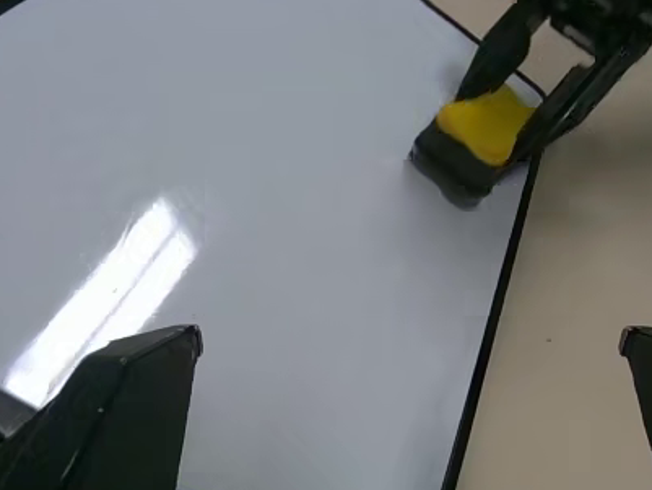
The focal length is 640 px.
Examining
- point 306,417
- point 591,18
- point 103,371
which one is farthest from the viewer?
point 591,18

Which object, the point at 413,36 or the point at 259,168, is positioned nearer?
the point at 259,168

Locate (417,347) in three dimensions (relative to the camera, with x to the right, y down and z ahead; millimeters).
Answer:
(32, 36, 223)

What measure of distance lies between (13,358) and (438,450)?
0.128m

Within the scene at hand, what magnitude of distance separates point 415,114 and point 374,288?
10.7 centimetres

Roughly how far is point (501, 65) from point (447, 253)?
0.314 ft

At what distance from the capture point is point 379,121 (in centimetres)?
28.4

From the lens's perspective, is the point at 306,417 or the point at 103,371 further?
the point at 306,417

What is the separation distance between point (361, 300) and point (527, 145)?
116mm

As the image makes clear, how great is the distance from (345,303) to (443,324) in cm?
4.2

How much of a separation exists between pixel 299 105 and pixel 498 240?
102 mm

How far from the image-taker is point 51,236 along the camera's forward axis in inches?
6.82

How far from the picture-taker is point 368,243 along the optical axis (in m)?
0.239

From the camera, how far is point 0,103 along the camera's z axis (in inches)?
7.37

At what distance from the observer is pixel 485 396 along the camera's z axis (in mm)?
263

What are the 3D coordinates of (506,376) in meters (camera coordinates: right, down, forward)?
(0.078, 0.057, 0.269)

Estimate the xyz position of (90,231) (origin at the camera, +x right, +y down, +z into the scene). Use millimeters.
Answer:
(-65, -3, 180)

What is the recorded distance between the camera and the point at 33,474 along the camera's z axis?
0.198 feet

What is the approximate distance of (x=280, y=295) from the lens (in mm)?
205

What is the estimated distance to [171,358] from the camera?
9.0cm

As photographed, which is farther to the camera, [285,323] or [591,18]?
[591,18]

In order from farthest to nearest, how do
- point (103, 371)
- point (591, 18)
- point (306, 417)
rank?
1. point (591, 18)
2. point (306, 417)
3. point (103, 371)

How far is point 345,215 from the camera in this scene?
24.1 cm
